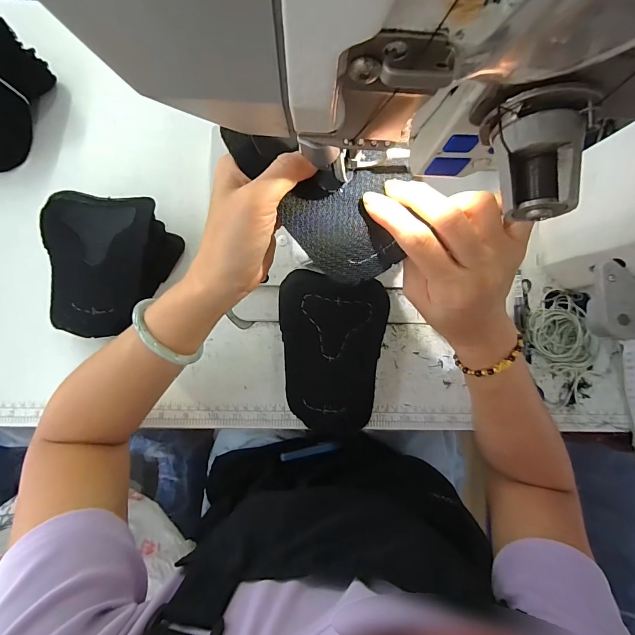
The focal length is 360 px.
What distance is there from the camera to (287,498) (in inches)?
12.46

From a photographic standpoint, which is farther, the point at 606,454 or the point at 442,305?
the point at 606,454

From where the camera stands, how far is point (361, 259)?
22.8 cm

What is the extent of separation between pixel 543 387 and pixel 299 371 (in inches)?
10.78

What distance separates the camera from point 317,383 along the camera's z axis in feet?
1.147

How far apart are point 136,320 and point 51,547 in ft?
0.487

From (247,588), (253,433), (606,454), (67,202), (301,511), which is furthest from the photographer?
(606,454)

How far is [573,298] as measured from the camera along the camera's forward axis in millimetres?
408

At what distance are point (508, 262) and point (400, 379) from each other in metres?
0.208

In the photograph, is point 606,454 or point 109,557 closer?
point 109,557

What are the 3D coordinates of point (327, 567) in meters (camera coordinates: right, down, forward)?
(0.007, 0.168, 0.241)

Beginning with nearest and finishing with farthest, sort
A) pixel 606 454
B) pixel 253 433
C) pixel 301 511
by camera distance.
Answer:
pixel 301 511 < pixel 253 433 < pixel 606 454

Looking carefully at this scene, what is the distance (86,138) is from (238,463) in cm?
48.1

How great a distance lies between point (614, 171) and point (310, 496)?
40.0cm

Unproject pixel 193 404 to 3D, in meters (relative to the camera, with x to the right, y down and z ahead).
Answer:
(-0.133, 0.093, 0.387)

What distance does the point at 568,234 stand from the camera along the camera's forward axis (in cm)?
37.4

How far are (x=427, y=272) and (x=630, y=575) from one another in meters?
0.718

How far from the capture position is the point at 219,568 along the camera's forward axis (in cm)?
23.3

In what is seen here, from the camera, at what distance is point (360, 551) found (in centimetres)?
25.1

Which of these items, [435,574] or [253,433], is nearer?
[435,574]

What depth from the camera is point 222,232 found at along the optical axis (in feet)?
0.727

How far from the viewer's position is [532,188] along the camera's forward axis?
4.00 inches

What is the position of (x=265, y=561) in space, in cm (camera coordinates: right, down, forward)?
(-3.5, 16.3, 24.0)
